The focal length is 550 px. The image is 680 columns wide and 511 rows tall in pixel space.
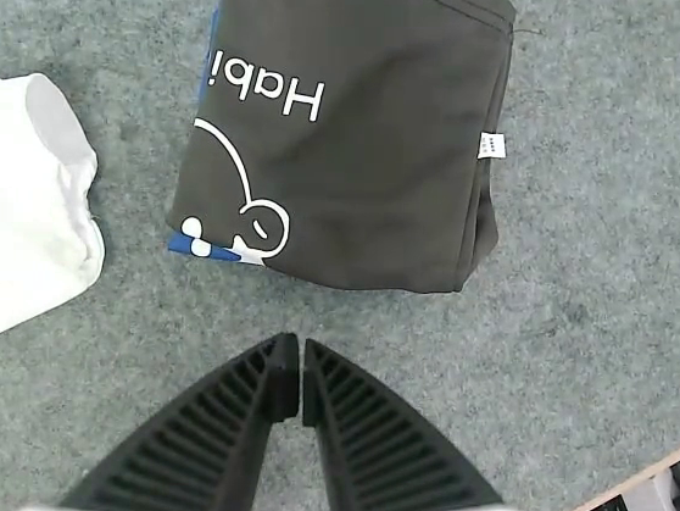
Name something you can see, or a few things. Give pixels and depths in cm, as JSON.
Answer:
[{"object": "folded dark shirt", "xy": [350, 128], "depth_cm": 26.4}]

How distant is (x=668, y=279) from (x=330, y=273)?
8.62 inches

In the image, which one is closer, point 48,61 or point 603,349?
point 48,61

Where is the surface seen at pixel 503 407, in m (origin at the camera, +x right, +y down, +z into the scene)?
(0.093, 0.087, 0.313)

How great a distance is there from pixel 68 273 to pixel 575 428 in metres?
0.29

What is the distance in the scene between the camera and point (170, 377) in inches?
10.97

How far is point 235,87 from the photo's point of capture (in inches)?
10.32

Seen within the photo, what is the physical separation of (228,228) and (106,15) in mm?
135

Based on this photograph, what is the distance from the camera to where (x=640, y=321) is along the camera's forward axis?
0.33 metres

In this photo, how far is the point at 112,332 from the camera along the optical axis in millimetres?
276

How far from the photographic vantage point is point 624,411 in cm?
32.7

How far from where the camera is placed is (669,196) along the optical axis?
0.34 meters

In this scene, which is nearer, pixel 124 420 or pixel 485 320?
pixel 124 420

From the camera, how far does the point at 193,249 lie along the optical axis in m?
0.28

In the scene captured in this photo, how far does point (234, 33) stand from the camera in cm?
26.4

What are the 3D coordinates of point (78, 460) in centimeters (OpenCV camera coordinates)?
(-12.8, 10.0, 26.8)

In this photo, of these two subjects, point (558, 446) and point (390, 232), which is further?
point (558, 446)

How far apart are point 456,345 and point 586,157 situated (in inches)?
5.55
